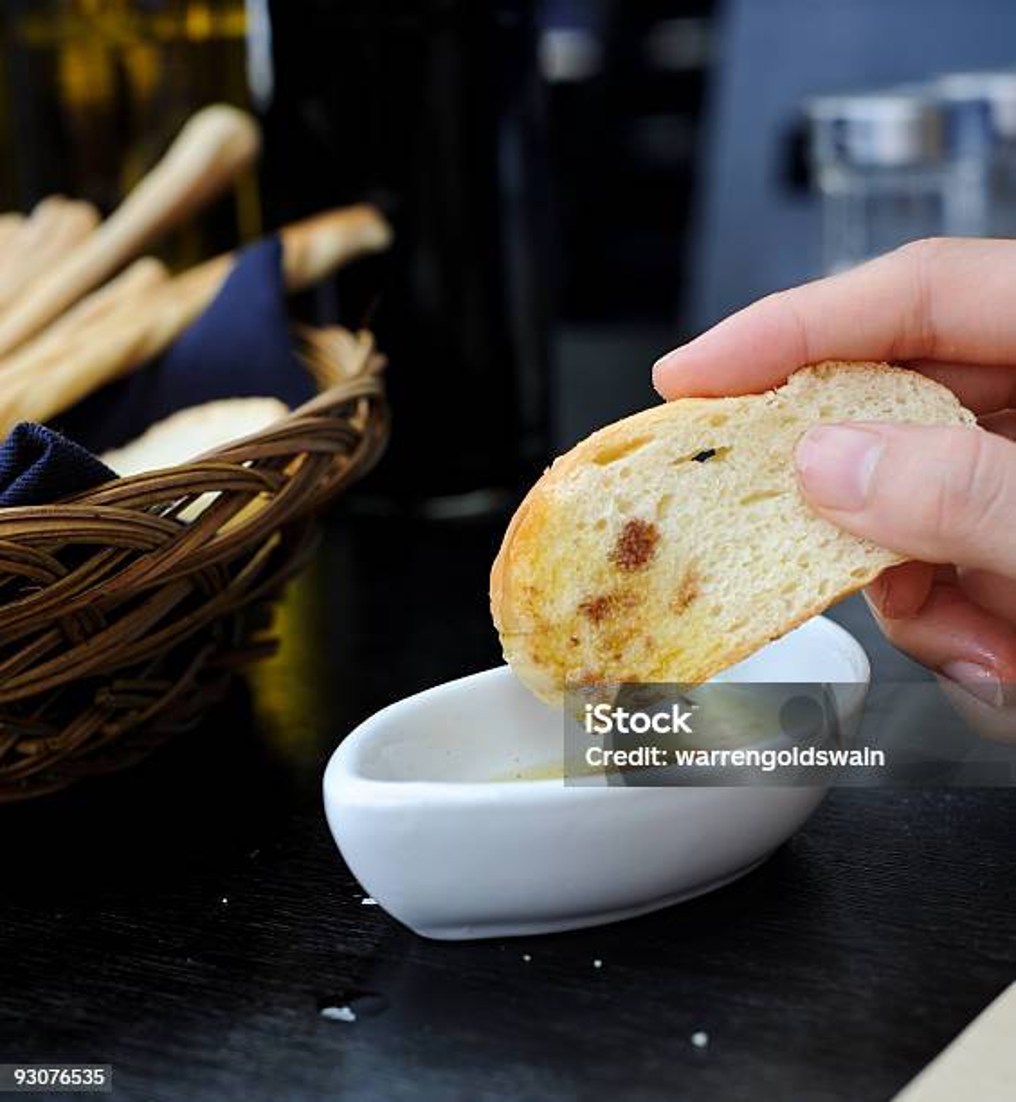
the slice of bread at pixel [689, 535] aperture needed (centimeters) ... 4.4
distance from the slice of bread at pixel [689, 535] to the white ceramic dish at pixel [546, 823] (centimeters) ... 6.0
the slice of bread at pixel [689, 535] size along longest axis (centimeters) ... 8.5
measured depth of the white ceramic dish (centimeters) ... 37.2
